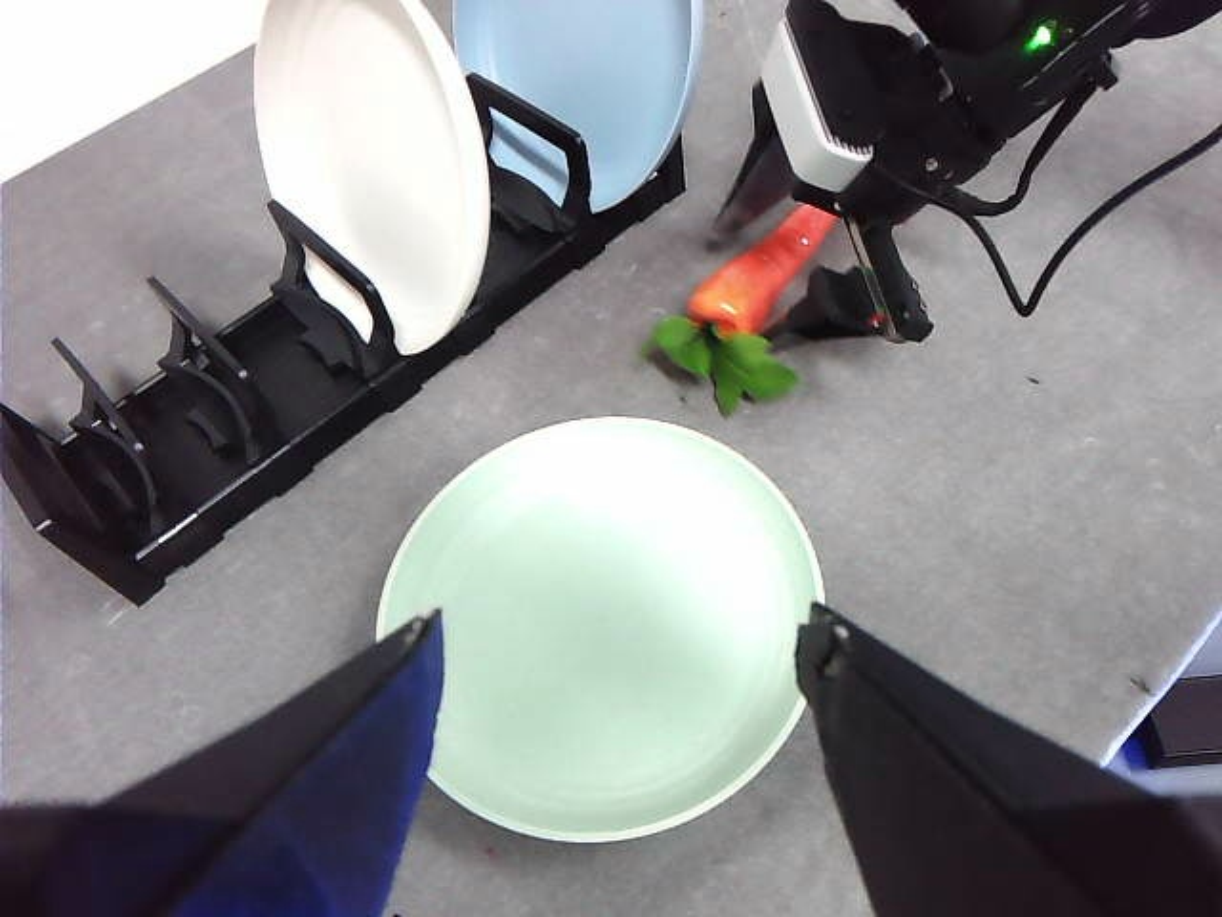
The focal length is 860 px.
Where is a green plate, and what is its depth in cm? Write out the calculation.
Location: (621, 574)
Endpoints: (537, 433), (679, 822)
Apparent span = √((679 − 537)² + (822 − 433)²) = 414 px
Real span ≈ 20.0 cm
Depth = focal length × real span ÷ apparent span = 860 × 20.0 ÷ 414 = 41.5 cm
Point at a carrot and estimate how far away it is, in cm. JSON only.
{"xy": [736, 300], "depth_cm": 45.1}
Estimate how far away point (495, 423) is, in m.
0.479
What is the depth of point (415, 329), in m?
0.466
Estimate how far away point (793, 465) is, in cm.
44.3
